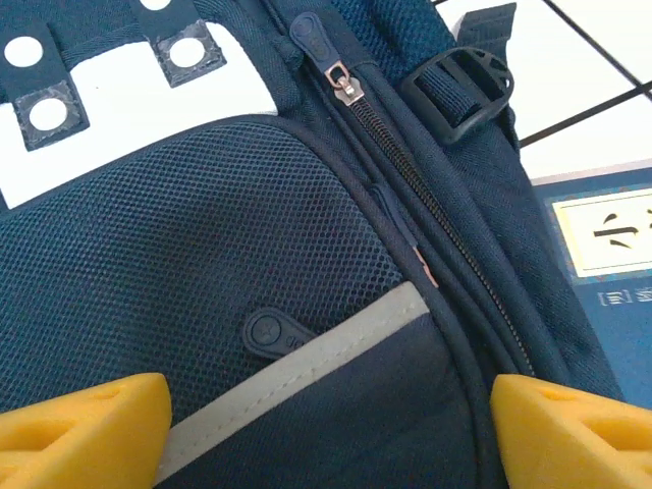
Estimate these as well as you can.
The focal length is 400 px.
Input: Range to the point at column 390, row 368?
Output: 9.5 cm.
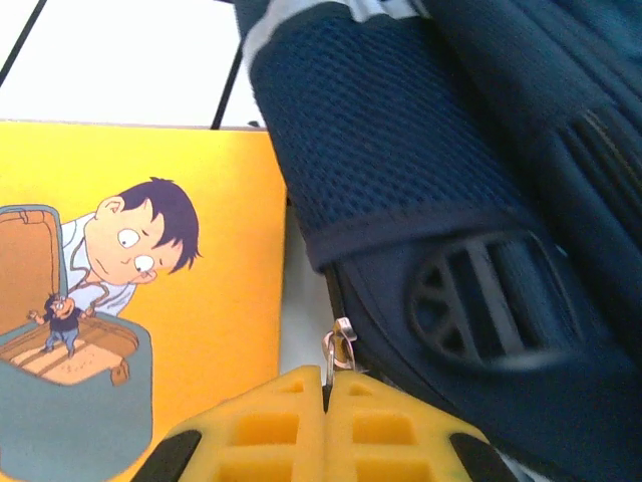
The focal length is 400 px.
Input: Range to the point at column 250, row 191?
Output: 15.1 cm.
